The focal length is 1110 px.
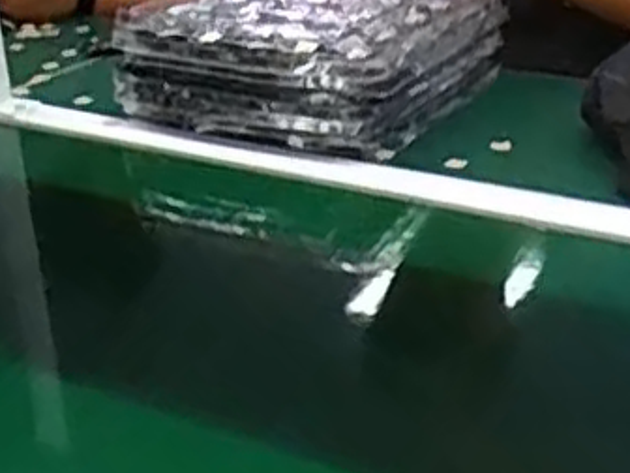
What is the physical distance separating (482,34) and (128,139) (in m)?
0.348

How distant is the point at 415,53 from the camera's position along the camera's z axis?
93.1 cm

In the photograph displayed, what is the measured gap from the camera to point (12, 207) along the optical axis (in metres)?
1.114

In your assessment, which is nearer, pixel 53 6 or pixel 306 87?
pixel 306 87

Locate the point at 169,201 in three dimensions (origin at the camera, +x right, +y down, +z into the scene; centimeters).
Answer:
(-13.8, -3.3, 106.1)

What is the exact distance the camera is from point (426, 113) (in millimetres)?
982

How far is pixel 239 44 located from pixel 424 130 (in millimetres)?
179

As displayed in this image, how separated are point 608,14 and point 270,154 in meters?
0.460

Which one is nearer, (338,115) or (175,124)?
(338,115)

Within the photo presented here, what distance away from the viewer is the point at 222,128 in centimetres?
97.8

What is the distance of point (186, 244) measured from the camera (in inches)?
41.97

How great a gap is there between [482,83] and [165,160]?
1.039ft

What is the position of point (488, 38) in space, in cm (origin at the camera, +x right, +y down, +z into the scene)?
(16.8, -19.2, 106.4)

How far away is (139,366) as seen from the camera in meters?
1.113

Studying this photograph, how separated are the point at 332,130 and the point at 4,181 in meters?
0.363

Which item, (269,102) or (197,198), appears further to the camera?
(197,198)

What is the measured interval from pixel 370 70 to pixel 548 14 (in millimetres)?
473

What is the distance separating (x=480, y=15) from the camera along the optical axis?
1.022 metres

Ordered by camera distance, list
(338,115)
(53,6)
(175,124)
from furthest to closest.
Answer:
1. (53,6)
2. (175,124)
3. (338,115)

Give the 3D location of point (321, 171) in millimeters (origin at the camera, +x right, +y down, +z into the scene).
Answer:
(6, -56, 964)

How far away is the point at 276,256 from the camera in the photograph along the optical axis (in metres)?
1.016

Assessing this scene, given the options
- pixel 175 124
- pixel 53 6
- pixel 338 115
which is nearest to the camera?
pixel 338 115

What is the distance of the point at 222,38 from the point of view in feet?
3.166
